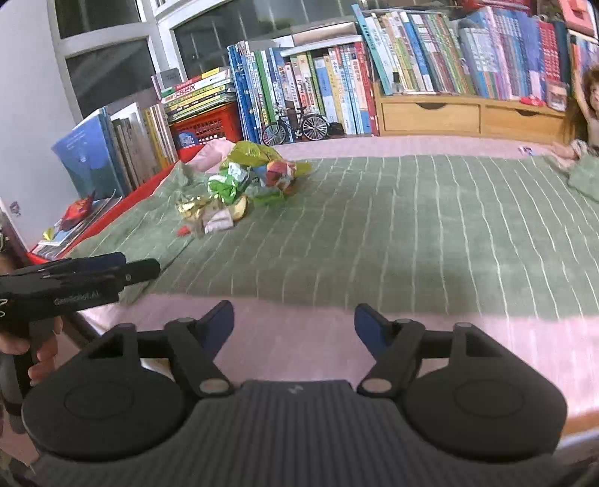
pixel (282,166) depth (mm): 373
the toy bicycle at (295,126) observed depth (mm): 676
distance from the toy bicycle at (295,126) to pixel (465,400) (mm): 710
